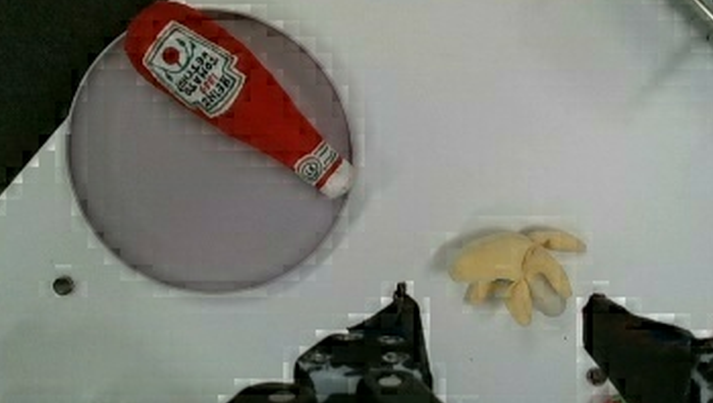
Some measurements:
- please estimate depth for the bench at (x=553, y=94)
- approximately 55.1 centimetres
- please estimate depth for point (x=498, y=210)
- approximately 55.0 centimetres
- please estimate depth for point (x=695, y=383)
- approximately 12.2 centimetres
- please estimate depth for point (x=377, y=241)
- approximately 54.9 centimetres
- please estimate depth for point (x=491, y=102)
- approximately 55.0 centimetres
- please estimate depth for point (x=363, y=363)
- approximately 12.1 centimetres
